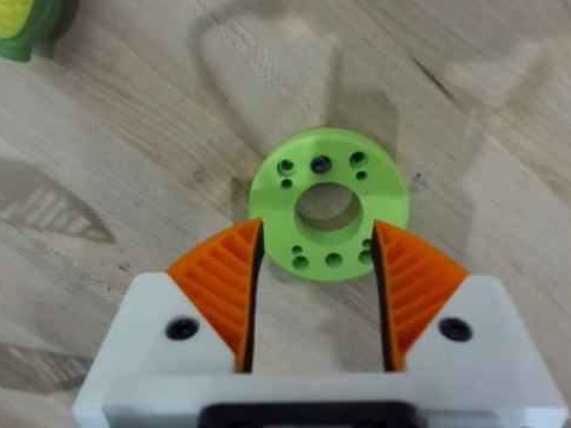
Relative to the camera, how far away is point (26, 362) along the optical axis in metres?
0.335

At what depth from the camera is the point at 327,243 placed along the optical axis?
255 mm

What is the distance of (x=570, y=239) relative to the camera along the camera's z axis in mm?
257

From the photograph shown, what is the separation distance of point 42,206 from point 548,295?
1.072 feet

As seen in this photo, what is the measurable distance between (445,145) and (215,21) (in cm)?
14.1

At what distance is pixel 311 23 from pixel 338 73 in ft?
0.094

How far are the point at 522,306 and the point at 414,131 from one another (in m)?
0.142

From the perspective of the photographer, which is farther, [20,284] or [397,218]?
[20,284]

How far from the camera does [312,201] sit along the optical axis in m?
0.261

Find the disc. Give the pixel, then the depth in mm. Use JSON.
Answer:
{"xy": [328, 205], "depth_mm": 261}

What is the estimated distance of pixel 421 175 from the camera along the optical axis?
0.816 feet

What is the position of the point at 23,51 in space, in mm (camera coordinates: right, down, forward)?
(-129, -80, 219)

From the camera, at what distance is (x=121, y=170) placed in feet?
0.867

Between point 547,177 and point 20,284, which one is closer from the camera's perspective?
point 547,177

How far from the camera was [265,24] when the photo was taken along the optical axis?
0.735ft

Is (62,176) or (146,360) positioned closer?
(146,360)

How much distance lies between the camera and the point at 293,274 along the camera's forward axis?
284 mm

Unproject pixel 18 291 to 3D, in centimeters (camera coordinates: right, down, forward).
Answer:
(-18.3, 5.4, 30.8)
